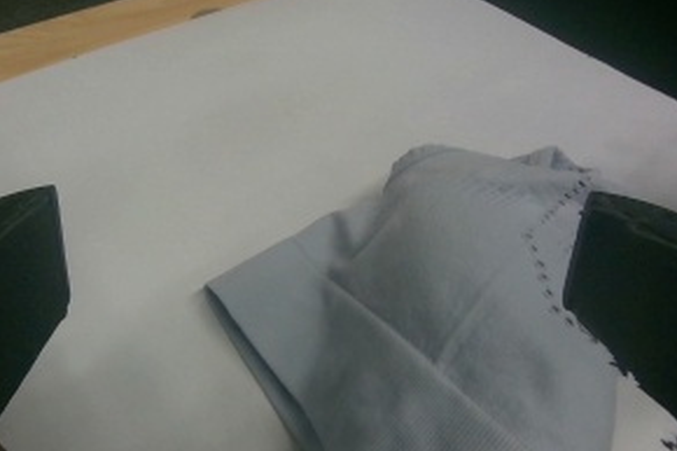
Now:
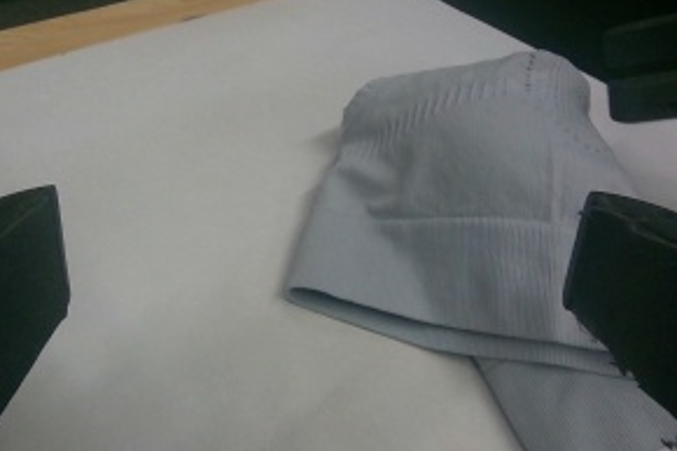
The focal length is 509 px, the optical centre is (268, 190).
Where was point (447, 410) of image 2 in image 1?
hidden
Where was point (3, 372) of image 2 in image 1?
on the gripper
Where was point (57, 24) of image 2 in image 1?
[68, 22]
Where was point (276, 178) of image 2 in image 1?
[293, 190]
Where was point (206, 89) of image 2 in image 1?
[221, 93]
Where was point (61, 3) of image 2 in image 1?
out of view
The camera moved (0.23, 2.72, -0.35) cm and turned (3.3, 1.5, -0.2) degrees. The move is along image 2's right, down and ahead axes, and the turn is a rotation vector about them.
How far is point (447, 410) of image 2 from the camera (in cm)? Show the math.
Same point in image 1: hidden, so can't triangulate
Depth ≈ 24.1 cm
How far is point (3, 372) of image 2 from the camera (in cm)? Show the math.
Same point in image 1: it moves with the camera, so can't triangulate
Depth ≈ 7.2 cm
